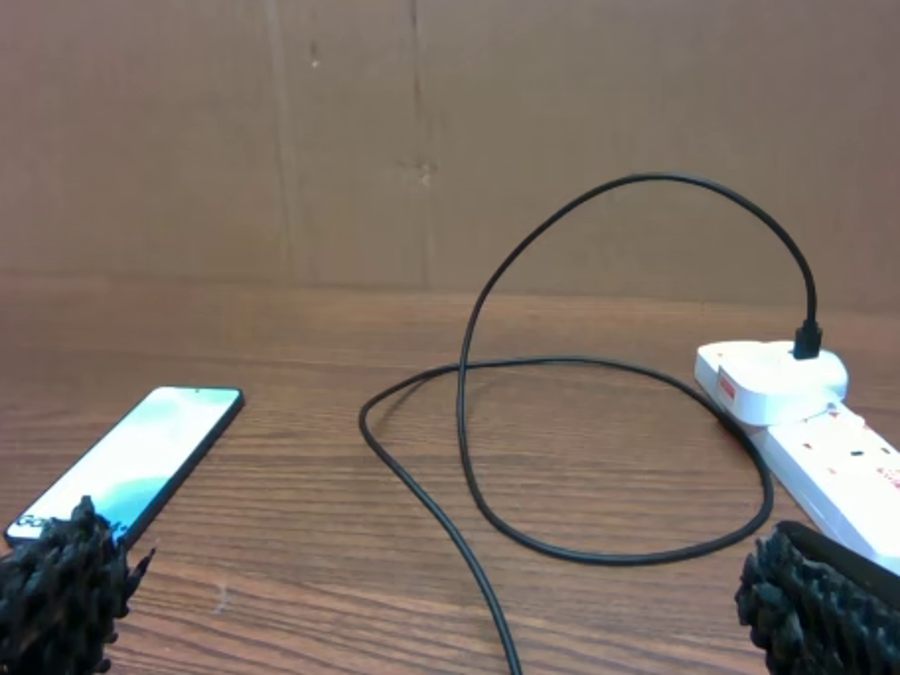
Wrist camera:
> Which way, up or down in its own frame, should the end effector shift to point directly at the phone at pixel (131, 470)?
down
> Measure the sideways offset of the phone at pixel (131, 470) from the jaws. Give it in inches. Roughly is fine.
left by 8 inches
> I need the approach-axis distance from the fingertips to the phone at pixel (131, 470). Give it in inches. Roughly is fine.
10 inches
